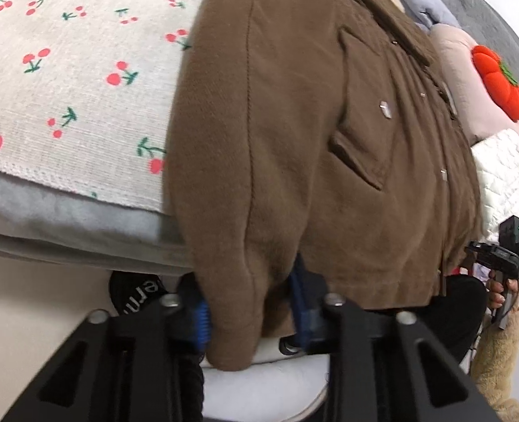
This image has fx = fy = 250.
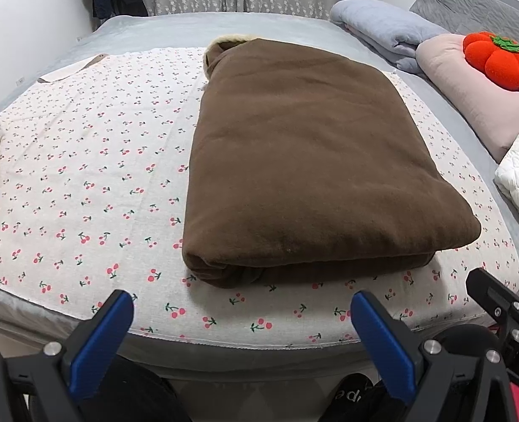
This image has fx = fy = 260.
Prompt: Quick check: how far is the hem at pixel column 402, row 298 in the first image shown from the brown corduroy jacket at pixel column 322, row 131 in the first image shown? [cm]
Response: 15.4 centimeters

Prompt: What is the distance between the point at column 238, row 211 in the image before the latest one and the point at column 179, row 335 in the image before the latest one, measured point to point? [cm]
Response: 4.4 centimeters

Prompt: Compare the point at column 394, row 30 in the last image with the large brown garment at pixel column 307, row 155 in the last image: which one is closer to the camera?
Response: the large brown garment at pixel column 307, row 155 in the last image

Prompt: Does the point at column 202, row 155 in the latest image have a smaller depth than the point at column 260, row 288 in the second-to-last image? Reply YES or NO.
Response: NO

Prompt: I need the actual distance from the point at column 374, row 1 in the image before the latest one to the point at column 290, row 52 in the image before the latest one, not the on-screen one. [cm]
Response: 27.9 centimeters

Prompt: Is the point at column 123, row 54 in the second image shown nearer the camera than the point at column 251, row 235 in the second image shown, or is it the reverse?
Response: the point at column 251, row 235 in the second image shown

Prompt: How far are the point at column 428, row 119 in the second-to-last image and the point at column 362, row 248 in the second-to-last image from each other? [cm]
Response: 20.9 centimeters

